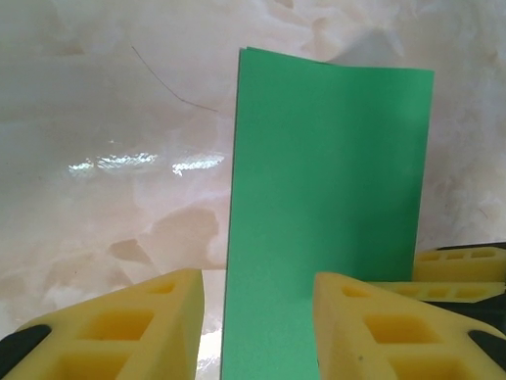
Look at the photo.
Query: I need the approach-axis distance from the fingertips to the green paper at 327,204. [mm]
Result: 68 mm
Query: How big is the sideways gap from the hand to the green paper at 327,204, and which way, in mm?
Result: 29 mm to the right
